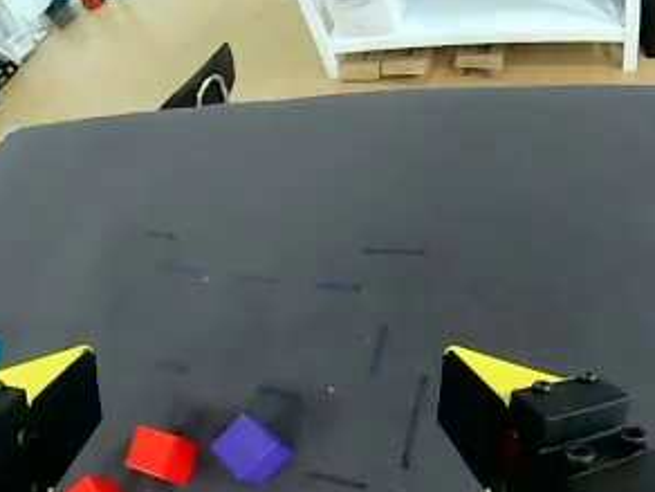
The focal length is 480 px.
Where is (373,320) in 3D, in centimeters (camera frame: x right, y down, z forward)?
(3.0, 4.9, 31.0)

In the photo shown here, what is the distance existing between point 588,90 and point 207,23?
2.76 m

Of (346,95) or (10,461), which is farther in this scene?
(346,95)

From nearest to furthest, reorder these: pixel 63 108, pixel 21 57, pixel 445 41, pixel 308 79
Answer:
pixel 445 41
pixel 308 79
pixel 63 108
pixel 21 57

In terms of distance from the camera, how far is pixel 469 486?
9.00 inches

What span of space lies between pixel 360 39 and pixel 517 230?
1413 mm

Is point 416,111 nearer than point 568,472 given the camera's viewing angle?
No

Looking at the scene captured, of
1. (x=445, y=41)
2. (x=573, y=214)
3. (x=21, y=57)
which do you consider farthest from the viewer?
(x=21, y=57)

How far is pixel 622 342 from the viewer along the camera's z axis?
24.2 cm

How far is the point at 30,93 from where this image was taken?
121.69 inches

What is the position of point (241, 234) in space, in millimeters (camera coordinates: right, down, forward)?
(-72, -9, 392)

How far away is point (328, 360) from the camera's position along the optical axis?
0.30 m

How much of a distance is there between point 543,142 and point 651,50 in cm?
144.2

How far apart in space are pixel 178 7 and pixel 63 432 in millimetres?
3546

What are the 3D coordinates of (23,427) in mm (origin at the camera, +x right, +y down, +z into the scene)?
(-56, 37, 72)

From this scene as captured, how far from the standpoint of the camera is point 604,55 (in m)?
1.38

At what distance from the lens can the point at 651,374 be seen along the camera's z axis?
224 mm

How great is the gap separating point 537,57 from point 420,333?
1.53m

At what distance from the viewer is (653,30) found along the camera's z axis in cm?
119.6

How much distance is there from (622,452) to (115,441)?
1.096 feet

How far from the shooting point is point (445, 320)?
29.3 cm

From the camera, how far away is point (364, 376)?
0.29 m

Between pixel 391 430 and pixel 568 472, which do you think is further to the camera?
pixel 391 430
